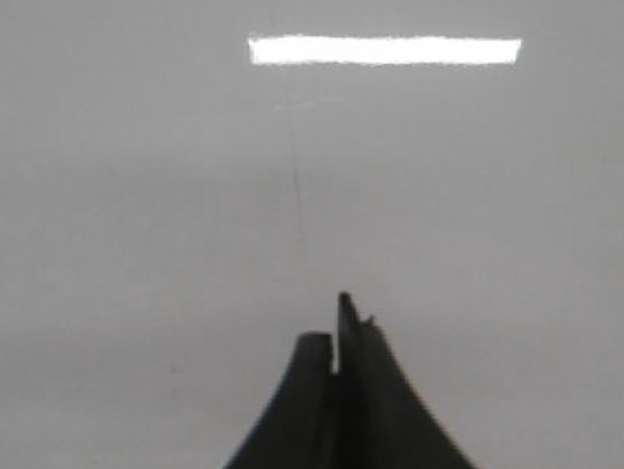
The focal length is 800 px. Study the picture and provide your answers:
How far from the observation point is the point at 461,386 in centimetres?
31.8

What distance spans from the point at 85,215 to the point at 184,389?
7.7 centimetres

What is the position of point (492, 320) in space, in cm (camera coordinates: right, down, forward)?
(7.0, 3.3, 31.4)

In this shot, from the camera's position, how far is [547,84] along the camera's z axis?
0.30 meters

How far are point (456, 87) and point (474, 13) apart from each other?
1.12 inches

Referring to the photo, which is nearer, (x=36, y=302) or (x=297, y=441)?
(x=297, y=441)

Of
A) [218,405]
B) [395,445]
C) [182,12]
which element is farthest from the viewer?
[218,405]

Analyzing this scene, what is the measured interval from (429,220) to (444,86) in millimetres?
52

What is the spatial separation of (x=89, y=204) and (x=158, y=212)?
0.087ft

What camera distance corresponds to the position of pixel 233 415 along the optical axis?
323 mm

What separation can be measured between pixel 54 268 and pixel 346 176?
11.8cm

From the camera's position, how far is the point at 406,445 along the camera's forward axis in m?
0.08

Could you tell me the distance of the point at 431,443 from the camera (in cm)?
8.4

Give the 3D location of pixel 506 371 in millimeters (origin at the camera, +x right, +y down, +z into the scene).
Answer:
(76, 53, 317)

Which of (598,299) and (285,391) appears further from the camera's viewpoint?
(598,299)

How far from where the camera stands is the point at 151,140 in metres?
0.31

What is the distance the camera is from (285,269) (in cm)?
31.3

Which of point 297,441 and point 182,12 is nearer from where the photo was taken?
point 297,441

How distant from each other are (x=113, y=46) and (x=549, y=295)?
0.19m

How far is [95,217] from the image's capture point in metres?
0.31

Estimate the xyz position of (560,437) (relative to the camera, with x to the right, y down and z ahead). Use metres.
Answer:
(0.097, 0.078, 0.321)

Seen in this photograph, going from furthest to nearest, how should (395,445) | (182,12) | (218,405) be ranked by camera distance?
(218,405) > (182,12) > (395,445)

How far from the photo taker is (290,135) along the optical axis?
306mm
